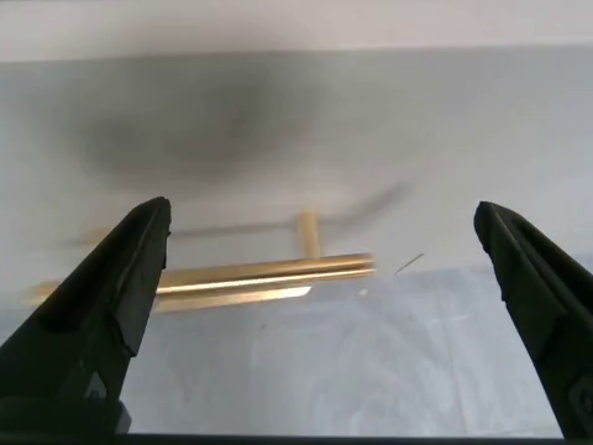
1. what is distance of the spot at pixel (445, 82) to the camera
About 16.4 centimetres
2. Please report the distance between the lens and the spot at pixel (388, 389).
About 62.8 centimetres
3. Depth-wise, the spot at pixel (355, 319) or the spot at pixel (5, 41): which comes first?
The spot at pixel (5, 41)
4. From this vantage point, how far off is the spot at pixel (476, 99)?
About 17.9 centimetres
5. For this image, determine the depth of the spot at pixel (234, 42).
About 12.8 centimetres
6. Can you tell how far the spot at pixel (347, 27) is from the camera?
About 13.1 centimetres
